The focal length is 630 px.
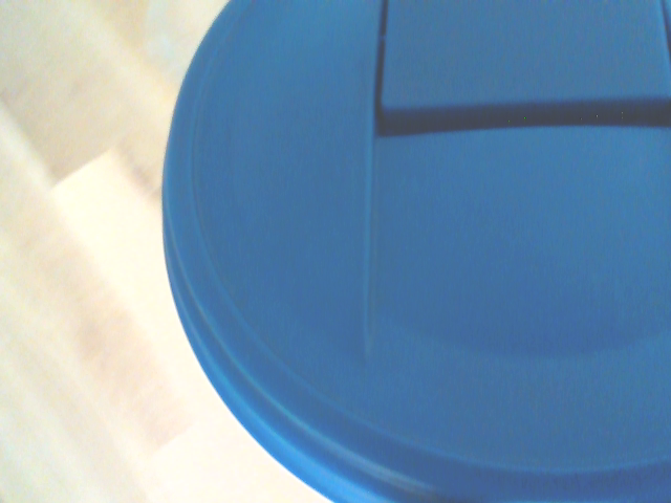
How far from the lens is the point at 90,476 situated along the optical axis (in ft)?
1.40

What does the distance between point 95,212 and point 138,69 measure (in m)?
0.11

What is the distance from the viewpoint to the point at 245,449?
425 mm

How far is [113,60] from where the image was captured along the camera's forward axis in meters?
0.48

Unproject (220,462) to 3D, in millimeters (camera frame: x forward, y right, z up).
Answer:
(425, -77, -144)

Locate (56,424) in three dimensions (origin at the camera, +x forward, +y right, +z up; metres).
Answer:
(0.432, -0.189, -0.121)

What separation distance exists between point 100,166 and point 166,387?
0.17 meters

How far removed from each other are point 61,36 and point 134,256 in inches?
7.03

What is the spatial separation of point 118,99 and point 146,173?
0.199 feet

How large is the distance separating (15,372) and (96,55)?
236mm

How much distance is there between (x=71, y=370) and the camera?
17.27 inches

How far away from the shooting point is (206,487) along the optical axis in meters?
0.42

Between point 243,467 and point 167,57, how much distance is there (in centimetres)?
30.0

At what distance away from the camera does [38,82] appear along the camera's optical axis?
1.558 ft

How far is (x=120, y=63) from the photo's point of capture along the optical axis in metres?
0.48

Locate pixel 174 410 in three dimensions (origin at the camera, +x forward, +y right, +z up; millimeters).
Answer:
(433, -110, -111)

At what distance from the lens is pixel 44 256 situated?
0.45 metres

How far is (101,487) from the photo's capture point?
425 mm
